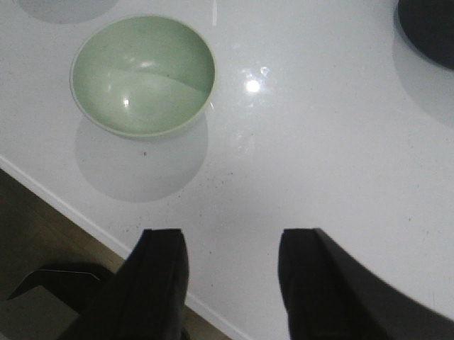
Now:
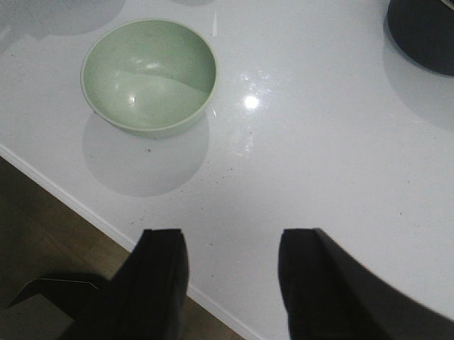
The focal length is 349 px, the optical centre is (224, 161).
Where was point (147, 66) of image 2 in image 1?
[141, 65]
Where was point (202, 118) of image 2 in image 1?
[201, 119]
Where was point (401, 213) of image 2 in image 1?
[408, 220]
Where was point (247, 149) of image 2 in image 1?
[247, 152]
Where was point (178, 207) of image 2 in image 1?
[175, 215]
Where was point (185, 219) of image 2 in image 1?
[184, 224]
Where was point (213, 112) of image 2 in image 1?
[213, 112]
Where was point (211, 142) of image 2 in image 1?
[210, 145]
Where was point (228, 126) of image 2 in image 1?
[228, 127]
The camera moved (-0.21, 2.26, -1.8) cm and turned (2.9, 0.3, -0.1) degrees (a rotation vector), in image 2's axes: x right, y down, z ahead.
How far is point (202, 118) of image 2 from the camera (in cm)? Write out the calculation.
In image 1: (201, 119)
Lens distortion: small
Corrected for the turn = (201, 119) rotated by (-2.9, -0.3, 0.1) degrees = (199, 137)
Parallax in y = 137 − 118 = 19 px
Pixels from centre = 137 − 161 = -24 px
Depth = (focal length × move down − pixels from centre × move ahead) ÷ parallax = (349 × 2.26 − (-24) × (-1.8)) ÷ 19 = (788.74 − 43.2) ÷ 19 = 745.54 ÷ 19 = 39.2 cm
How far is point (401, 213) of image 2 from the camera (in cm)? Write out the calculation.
In image 1: (408, 220)
Lens distortion: small
Corrected for the turn = (408, 220) rotated by (-2.9, -0.3, 0.1) degrees = (407, 238)
Parallax in y = 238 − 213 = 25 px
Pixels from centre = 238 − 161 = 77 px
Depth = (focal length × move down − pixels from centre × move ahead) ÷ parallax = (349 × 2.26 − 77 × (-1.8)) ÷ 25 = (788.74 − (-138.6)) ÷ 25 = 927.34 ÷ 25 = 37.1 cm
